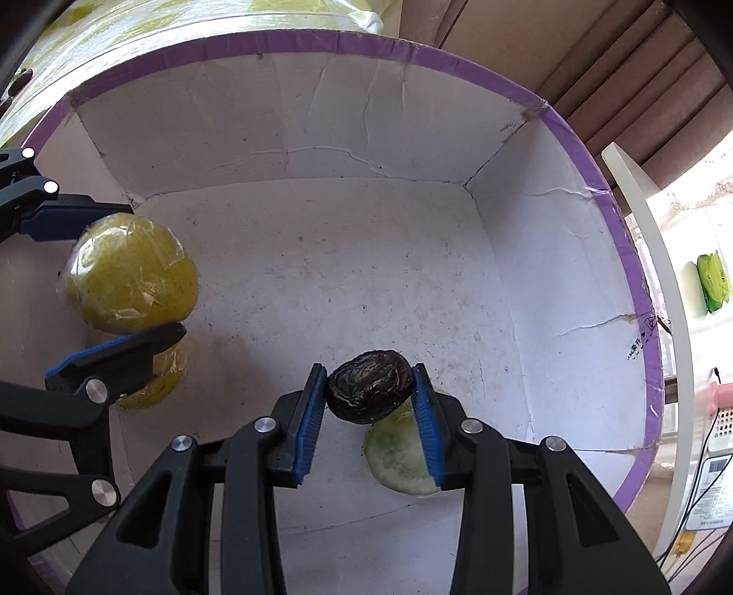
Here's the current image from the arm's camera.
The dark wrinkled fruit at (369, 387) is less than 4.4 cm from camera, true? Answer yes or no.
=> No.
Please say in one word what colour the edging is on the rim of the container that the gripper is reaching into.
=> Purple
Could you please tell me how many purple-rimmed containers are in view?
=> Just one
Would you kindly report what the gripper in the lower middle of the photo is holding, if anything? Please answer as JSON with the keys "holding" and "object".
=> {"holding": true, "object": "dark wrinkled fruit-like item"}
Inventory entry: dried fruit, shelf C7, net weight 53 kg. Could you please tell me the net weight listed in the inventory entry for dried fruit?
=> The listed net weight is 53 kg.
